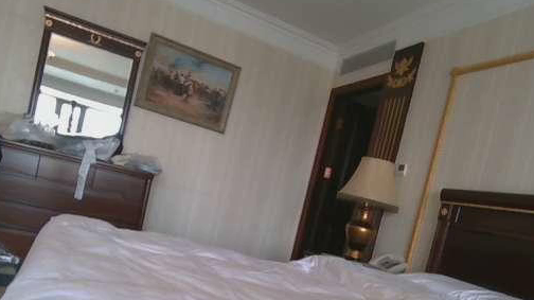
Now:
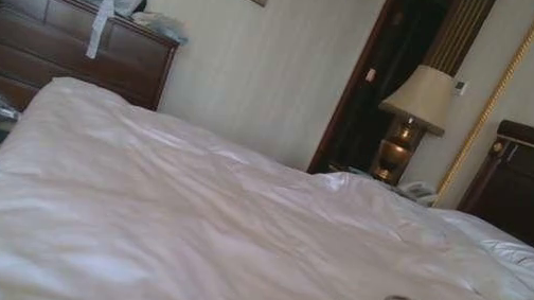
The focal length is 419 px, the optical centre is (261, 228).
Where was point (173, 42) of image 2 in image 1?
[149, 175]
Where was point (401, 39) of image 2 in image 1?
[346, 140]
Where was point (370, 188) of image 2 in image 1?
[337, 263]
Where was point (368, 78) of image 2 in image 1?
[326, 176]
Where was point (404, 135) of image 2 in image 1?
[364, 217]
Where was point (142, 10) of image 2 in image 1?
[119, 153]
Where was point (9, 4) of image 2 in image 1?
[5, 168]
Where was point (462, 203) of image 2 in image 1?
[428, 266]
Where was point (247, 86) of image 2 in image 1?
[220, 200]
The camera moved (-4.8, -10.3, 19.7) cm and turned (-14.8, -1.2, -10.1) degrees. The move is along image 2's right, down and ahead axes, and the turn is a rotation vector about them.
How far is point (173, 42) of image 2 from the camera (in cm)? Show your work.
Same point in image 1: (149, 175)
Lens distortion: small
With the camera's turn undone = (149, 175) rotated by (14.8, 1.2, 10.1) degrees = (172, 40)
Parallax in y = 40 - 42 = -2 px, too small to triangulate
Depth ≈ 270.5 cm
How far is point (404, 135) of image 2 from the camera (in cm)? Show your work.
Same point in image 1: (364, 217)
Lens distortion: small
With the camera's turn undone = (364, 217) rotated by (14.8, 1.2, 10.1) degrees = (387, 126)
Parallax in x = 387 - 404 = -17 px
Pixels from centre = 387 - 261 = 126 px
Depth = (focal length × move right - pixels from centre × move ahead) / parallax = (419 × (-4.8) - 126 × 19.7) / (-17) = (-2011.2 - 2482.2) / (-17) = -4493.4 / (-17) = 264.3 cm
